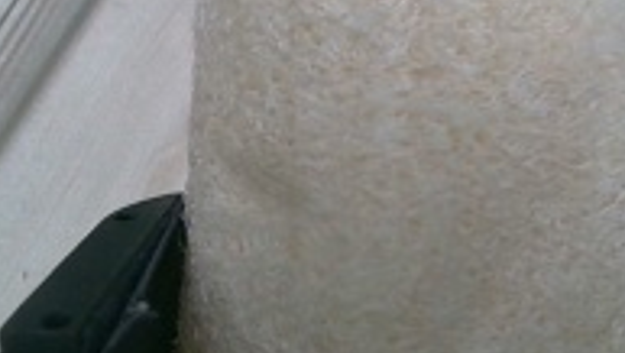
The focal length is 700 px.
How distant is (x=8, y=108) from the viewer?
189mm

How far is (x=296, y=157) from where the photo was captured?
75mm

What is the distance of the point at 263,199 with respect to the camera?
0.077 metres

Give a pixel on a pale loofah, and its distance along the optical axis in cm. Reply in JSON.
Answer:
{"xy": [438, 228], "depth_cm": 7.2}

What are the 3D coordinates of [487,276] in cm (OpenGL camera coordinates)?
(1.8, -1.0, -7.2)

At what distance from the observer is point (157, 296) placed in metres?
0.081

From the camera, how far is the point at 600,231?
0.073 metres

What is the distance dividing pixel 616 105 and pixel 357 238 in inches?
1.25

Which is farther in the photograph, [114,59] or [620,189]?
[114,59]

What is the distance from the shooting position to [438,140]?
0.236ft

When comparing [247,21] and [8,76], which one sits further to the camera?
[8,76]

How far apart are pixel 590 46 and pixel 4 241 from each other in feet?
0.517

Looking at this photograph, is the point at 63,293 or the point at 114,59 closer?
the point at 63,293

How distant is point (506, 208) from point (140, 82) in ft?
0.482

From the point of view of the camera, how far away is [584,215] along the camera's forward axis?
2.87 inches

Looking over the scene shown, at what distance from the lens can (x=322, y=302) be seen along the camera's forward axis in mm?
74

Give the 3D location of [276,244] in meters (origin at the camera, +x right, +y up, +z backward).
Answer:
(-0.004, -0.007, -0.076)
